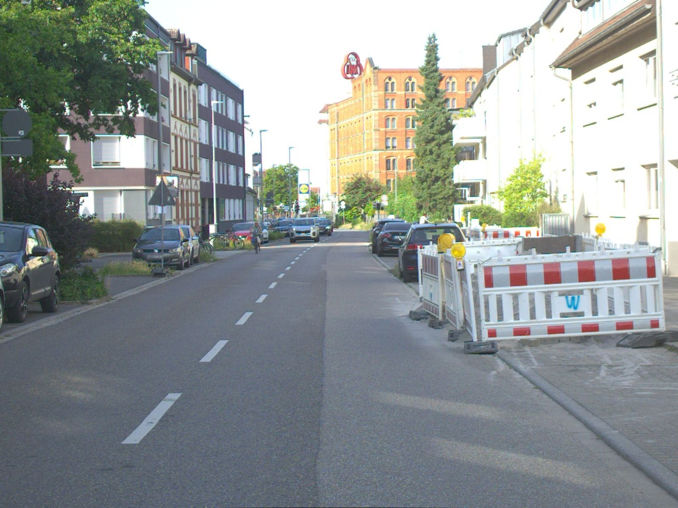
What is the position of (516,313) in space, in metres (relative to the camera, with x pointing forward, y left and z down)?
(20.59, -2.52, 0.84)

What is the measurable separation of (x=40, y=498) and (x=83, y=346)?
1047 cm

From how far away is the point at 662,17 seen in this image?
1353 inches

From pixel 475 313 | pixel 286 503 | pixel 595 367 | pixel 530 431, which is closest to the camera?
pixel 286 503

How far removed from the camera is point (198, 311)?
81.7 feet

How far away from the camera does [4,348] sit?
1877 cm

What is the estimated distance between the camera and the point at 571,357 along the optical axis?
1611 centimetres

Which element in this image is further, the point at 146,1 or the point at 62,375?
the point at 146,1

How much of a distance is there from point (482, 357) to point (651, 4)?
68.5 feet

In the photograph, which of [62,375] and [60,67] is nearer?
[62,375]

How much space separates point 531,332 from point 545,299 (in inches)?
120

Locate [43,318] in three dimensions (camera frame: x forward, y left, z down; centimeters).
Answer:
(2373, 485, 105)

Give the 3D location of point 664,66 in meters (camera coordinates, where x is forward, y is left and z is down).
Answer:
(36.73, -8.22, -4.71)

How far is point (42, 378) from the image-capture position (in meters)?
14.7

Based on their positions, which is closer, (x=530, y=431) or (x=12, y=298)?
(x=530, y=431)

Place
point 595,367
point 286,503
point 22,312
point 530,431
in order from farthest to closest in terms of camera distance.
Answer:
point 22,312
point 595,367
point 530,431
point 286,503

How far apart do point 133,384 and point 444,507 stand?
21.6 ft

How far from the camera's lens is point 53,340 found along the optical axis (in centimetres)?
1937

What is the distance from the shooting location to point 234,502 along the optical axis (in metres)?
8.02

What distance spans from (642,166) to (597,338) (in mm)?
21177

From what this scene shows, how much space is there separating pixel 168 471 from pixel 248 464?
545 millimetres

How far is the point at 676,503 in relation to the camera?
8.13m

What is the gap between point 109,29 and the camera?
60.0 m
